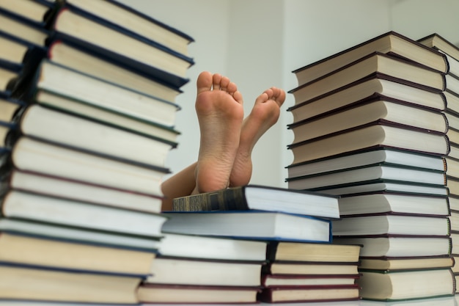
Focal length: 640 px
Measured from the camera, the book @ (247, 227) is 92.9 cm away.
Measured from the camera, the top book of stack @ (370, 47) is 112.3 cm away.
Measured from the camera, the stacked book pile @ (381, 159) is 105.4 cm away.
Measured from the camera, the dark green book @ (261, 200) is 93.7 cm away.
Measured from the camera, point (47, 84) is 78.5 cm away.
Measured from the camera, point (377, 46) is 111.1 cm away.
